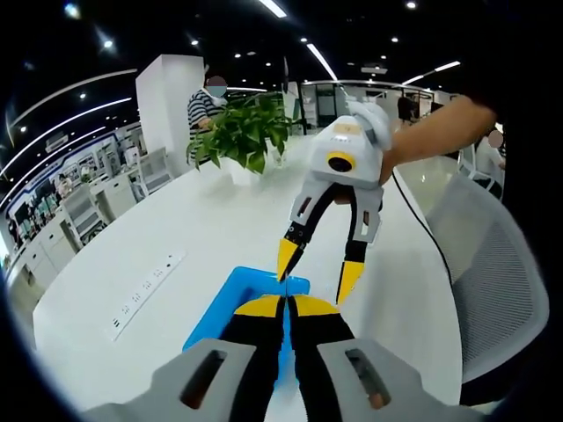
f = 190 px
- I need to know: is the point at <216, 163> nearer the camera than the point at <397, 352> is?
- No
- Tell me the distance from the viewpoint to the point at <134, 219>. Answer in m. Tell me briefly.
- I'd estimate 0.584 m.
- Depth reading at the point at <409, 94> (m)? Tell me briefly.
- About 3.881 m.
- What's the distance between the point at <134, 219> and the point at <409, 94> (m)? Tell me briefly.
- roughly 6.606 m
